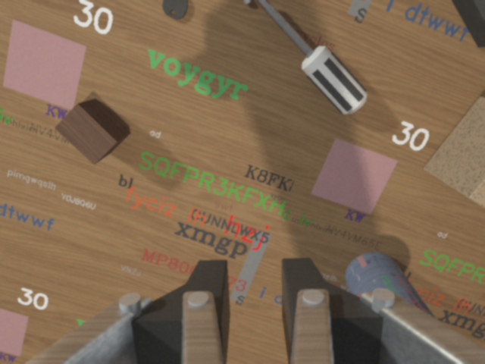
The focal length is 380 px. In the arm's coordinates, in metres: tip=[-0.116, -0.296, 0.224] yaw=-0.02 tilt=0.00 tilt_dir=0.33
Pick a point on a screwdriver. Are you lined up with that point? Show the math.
Screwdriver: pixel (323, 68)
Going straight down, the gripper lands at: (250, 130)
Gap right in the picture ≈ 0.058 m
Gap up in the picture ≈ 0.051 m
Picture right, in the arm's axes = (cos(yaw), sin(yaw)) = (cos(-0.02), sin(-0.02)) = (1.000, -0.020)
Picture up, in the arm's axes = (-sin(yaw), cos(yaw)) = (0.020, 1.000)
Move = gap right * picture right + gap up * picture up = 0.058 * (1.000, -0.020) + 0.051 * (0.020, 1.000) = (0.059, 0.050) m
New position = tip + move = (-0.116, -0.296) + (0.059, 0.050) = (-0.057, -0.246) m
Distance to move = sqrt(0.059^2 + 0.050^2) = 0.077 m
Lined up (within 0.02 m)? 0.077 >= 0.02, so no
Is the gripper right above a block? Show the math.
Block: pixel (92, 130)
Going straight down, the gripper lands at: (250, 130)
Gap right in the picture ≈ -0.124 m
Gap up in the picture ≈ 0.012 m
Picture right, in the arm's axes = (cos(yaw), sin(yaw)) = (cos(-0.02), sin(-0.02)) = (1.000, -0.020)
Picture up, in the arm's axes = (-sin(yaw), cos(yaw)) = (0.020, 1.000)
Move = gap right * picture right + gap up * picture up = -0.124 * (1.000, -0.020) + 0.012 * (0.020, 1.000) = (-0.124, 0.014) m
New position = tip + move = (-0.116, -0.296) + (-0.124, 0.014) = (-0.240, -0.282) m
Distance to move = sqrt((-0.124)^2 + 0.014^2) = 0.125 m
Lined up (within 0.02 m)? 0.125 >= 0.02, so no
